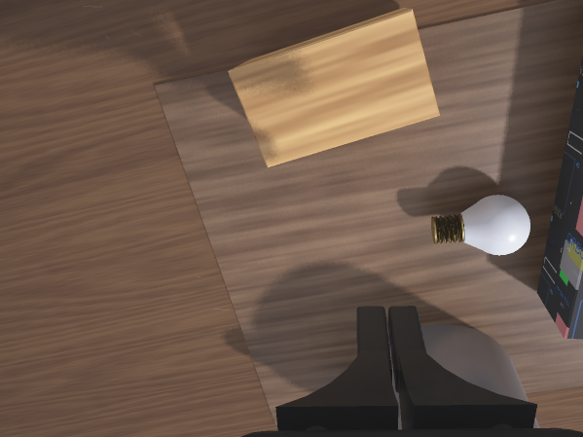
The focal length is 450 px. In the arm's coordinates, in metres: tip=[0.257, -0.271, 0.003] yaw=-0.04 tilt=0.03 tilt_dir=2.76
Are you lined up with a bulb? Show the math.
Bulb: at (486, 226)
Where the gripper would land: (377, 191)
Offset right in the image ≈ 0.048 m
Offset up in the image ≈ -0.007 m
Image right, in the arm's axes = (cos(yaw), sin(yaw)) = (cos(-0.04), sin(-0.04)) = (0.999, -0.040)
Image up, in the arm's axes = (-sin(yaw), cos(yaw)) = (0.040, 0.999)
Move = offset right × image right + offset up × image up = 0.048 × (0.999, -0.040) + (-0.007) × (0.040, 0.999) = (0.048, -0.009) m
Goal = tip + move = (0.257, -0.271) + (0.048, -0.009) = (0.305, -0.280) m
Length of the move = √(0.048² + (-0.009)²) = 0.049 m
Lined up (within 0.02 m)? 0.049 ≥ 0.02, so no
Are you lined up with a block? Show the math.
Block: at (337, 88)
Where the gripper would land: (377, 191)
Offset right in the image ≈ -0.016 m
Offset up in the image ≈ 0.058 m
Image right, in the arm's axes = (cos(yaw), sin(yaw)) = (cos(-0.04), sin(-0.04)) = (0.999, -0.040)
Image up, in the arm's axes = (-sin(yaw), cos(yaw)) = (0.040, 0.999)
Move = offset right × image right + offset up × image up = -0.016 × (0.999, -0.040) + 0.058 × (0.040, 0.999) = (-0.014, 0.059) m
Goal = tip + move = (0.257, -0.271) + (-0.014, 0.059) = (0.243, -0.212) m
Length of the move = √((-0.014)² + 0.059²) = 0.061 m
Lined up (within 0.02 m)? 0.061 ≥ 0.02, so no
